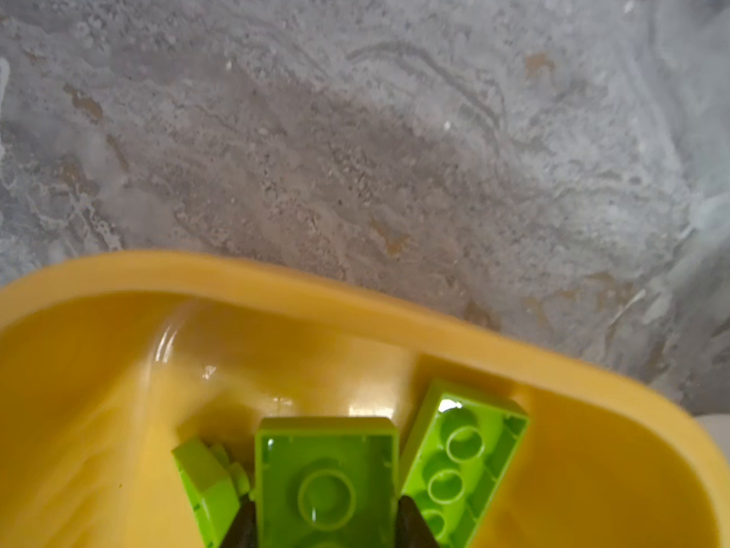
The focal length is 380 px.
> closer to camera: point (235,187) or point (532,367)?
point (532,367)
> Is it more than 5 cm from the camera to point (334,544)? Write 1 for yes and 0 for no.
1
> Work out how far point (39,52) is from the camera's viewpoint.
10.3 cm
